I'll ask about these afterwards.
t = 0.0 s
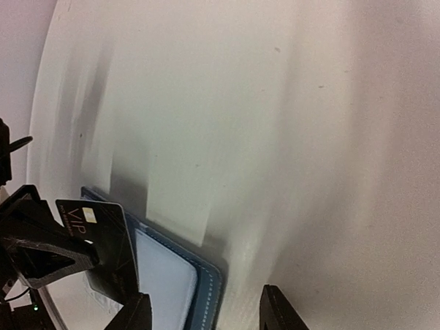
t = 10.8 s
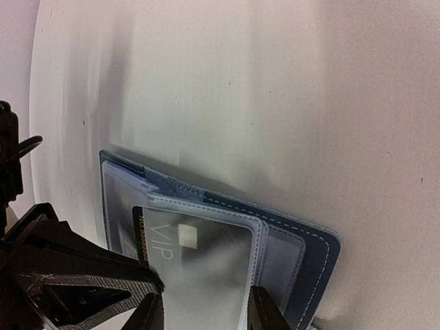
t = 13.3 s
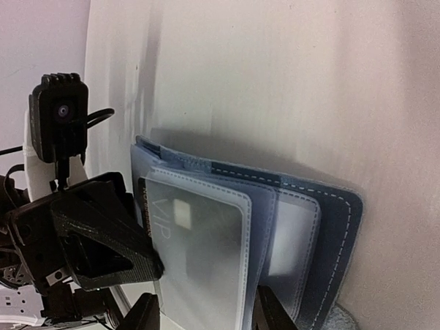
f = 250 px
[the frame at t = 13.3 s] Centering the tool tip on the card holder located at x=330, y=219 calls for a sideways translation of 43 mm right.
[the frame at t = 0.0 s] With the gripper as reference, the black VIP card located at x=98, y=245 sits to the left.
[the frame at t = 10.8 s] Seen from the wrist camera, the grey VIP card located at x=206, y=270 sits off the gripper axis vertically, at 5 mm up.
